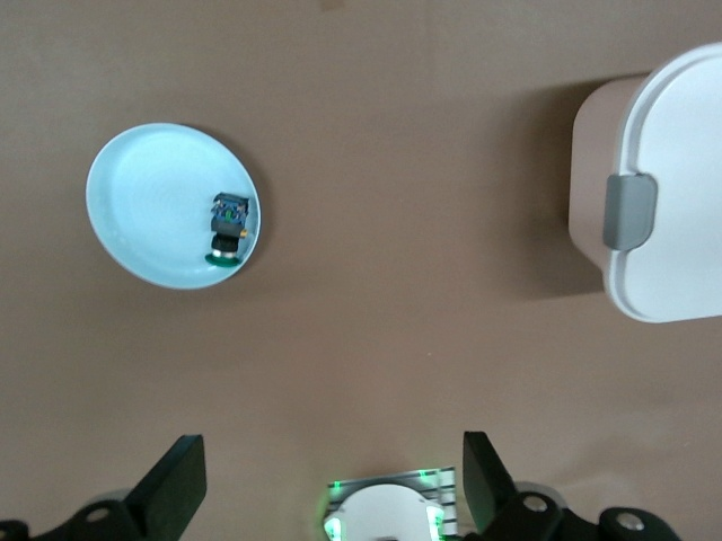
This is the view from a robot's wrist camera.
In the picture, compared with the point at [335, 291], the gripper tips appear lower.
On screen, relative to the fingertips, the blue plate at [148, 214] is higher.
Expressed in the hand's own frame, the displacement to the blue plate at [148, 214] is 23.6 centimetres to the left, 10.2 centimetres up and 33.9 centimetres forward.
